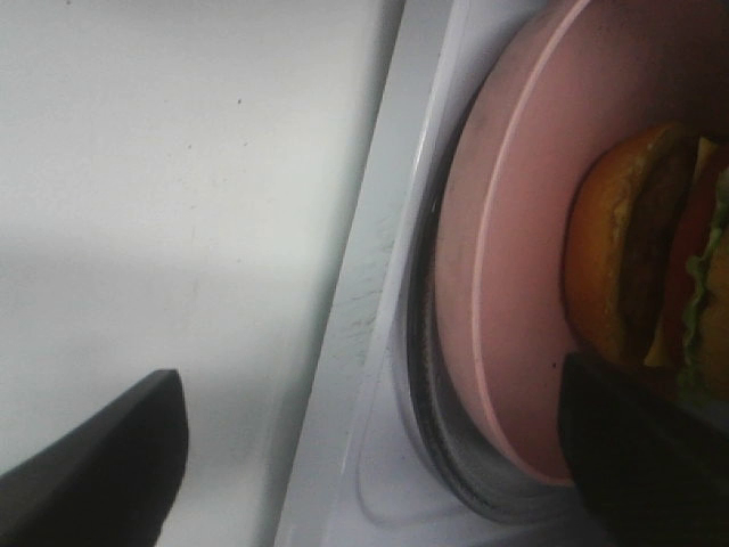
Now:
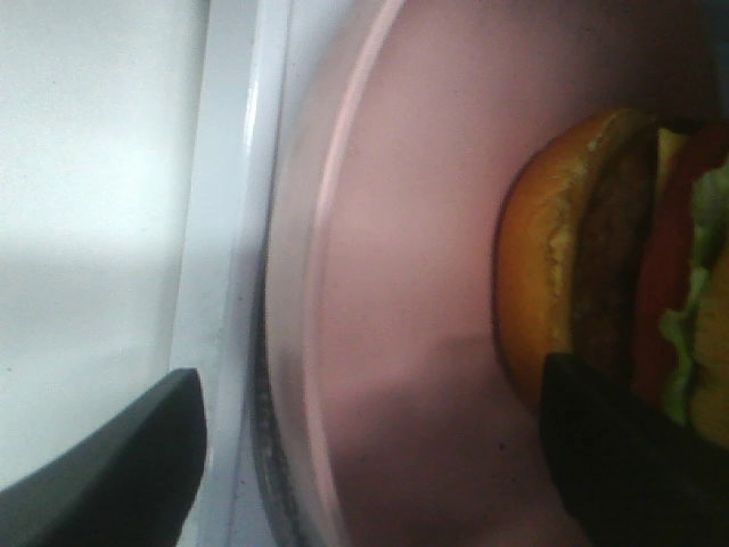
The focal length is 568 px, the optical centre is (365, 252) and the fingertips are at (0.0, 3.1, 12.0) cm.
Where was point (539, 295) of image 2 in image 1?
[601, 246]
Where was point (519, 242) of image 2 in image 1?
[591, 209]
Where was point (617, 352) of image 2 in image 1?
[653, 289]
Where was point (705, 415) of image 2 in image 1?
[708, 325]
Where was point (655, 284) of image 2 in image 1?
[686, 240]
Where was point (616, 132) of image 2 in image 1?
[668, 139]
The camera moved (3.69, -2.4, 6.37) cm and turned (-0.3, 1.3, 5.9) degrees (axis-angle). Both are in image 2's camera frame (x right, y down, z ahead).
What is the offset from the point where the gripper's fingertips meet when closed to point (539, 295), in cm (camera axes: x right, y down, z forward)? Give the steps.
Match in image 1: (601, 246)
Lens distortion: small
Without the rotation = (601, 246) rotated by (0.3, -1.3, -5.9) degrees = (584, 220)
Parallax in y = 220 - 295 = -75 px
Pixels from centre = 220 - 252 = -32 px
Depth = (focal length * move down - pixels from centre * move ahead) / parallax = (568 * (-2.4) - (-32) * 6.37) / (-75) = (-1363.2 - (-203.84)) / (-75) = -1159.36 / (-75) = 15.5 cm
Right of the camera = (x - centre x) * depth / focal length = (539 - 365) * 15.5 / 568 = 4.7 cm
Down from the camera = (y - centre y) * depth / focal length = (295 - 252) * 15.5 / 568 = 1.2 cm
Offset = (right, down, depth) - fingertips = (4.7, 1.2, 15.5) - (0.0, 3.1, 12.0) = (4.7, -1.9, 3.5) cm
Between the fingers? no
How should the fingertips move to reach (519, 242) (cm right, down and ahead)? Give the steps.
Match in image 1: (591, 209)
Lens distortion: small
Without the rotation = (591, 209) rotated by (0.3, -1.3, -5.9) degrees = (571, 184)
Parallax in y = 184 - 242 = -58 px
Pixels from centre = 184 - 252 = -68 px
Depth = (focal length * move down - pixels from centre * move ahead) / parallax = (568 * (-2.4) - (-68) * 6.37) / (-58) = (-1363.2 - (-433.16)) / (-58) = -930.04 / (-58) = 16.0 cm
Right of the camera = (x - centre x) * depth / focal length = (519 - 365) * 16.0 / 568 = 4.3 cm
Down from the camera = (y - centre y) * depth / focal length = (242 - 252) * 16.0 / 568 = -0.3 cm
Offset = (right, down, depth) - fingertips = (4.3, -0.3, 16.0) - (0.0, 3.1, 12.0) = (4.3, -3.4, 4.0) cm
Between the fingers? no
